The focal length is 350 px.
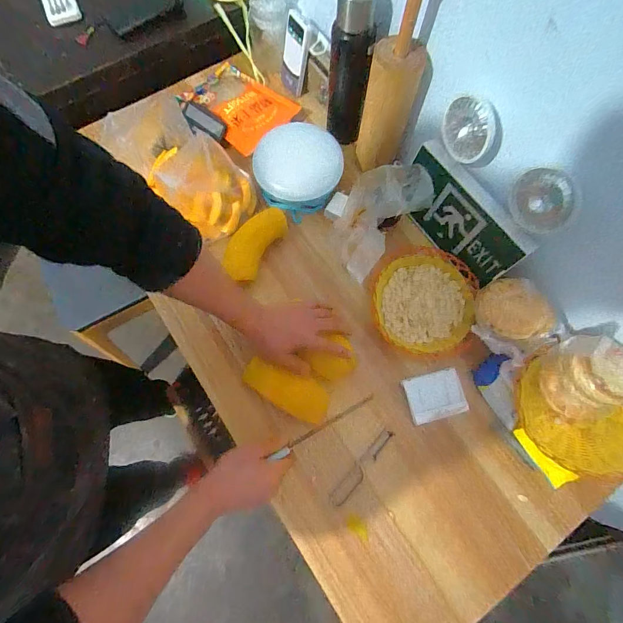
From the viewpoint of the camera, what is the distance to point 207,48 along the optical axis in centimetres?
87.1

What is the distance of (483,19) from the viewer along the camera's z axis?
499mm

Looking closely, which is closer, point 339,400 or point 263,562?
point 339,400

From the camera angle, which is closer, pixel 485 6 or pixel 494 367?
pixel 485 6

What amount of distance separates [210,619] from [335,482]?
3.296ft

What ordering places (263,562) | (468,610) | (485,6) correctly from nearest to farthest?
(485,6), (468,610), (263,562)

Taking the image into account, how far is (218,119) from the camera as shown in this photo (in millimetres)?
793

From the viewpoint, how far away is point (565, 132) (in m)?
0.524

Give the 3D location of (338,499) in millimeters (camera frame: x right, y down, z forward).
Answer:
(45, 310, 580)

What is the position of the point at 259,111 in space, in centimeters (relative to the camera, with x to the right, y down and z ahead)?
(-11.8, -45.2, 79.7)

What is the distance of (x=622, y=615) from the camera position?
1.075m

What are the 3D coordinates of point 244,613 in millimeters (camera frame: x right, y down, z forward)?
(-223, 1000, 1166)

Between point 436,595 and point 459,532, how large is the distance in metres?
0.097

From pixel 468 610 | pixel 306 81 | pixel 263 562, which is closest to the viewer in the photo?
pixel 468 610

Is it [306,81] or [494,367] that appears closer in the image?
[494,367]

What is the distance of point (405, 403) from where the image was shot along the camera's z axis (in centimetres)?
62.4

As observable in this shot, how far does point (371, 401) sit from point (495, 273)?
32.1cm

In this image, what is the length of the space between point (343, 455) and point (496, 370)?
30.5cm

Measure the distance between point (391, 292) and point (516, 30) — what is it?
419 mm

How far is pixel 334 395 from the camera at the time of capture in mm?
636

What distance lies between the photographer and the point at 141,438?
133.1 centimetres

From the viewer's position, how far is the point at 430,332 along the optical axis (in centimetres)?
64.9

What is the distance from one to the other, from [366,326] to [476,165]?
1.118ft
